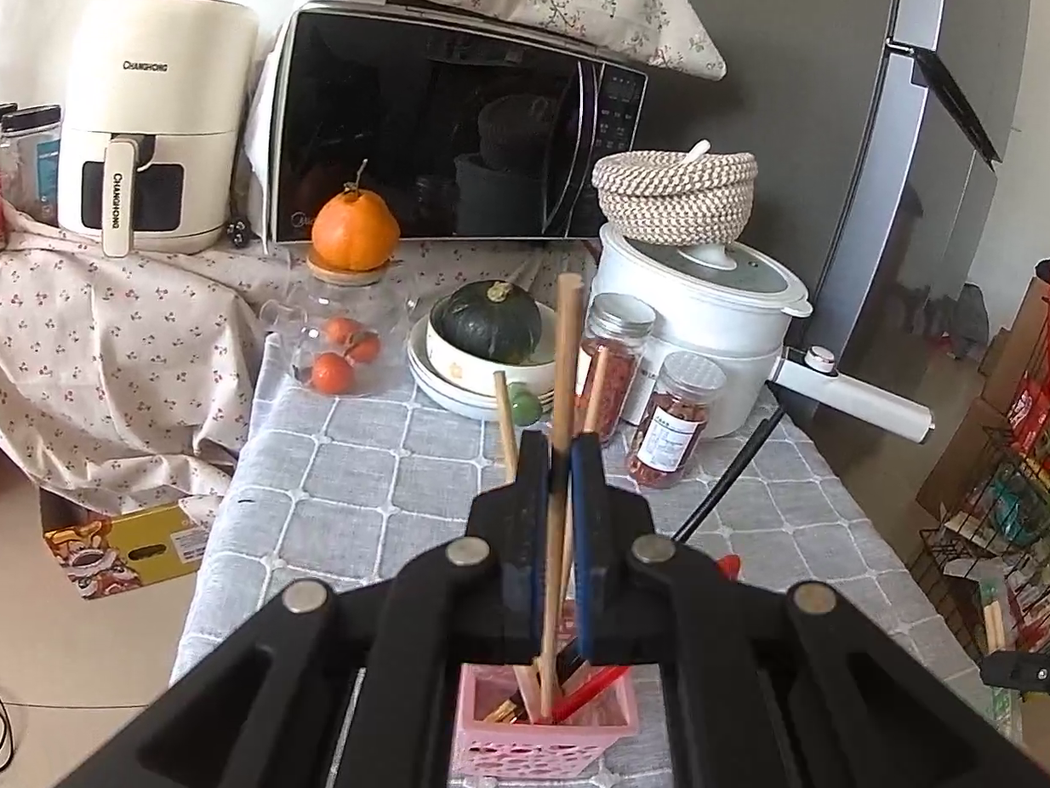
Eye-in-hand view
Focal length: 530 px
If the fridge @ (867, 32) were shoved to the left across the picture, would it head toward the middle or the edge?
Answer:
The middle
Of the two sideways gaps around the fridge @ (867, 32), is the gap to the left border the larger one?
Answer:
Yes
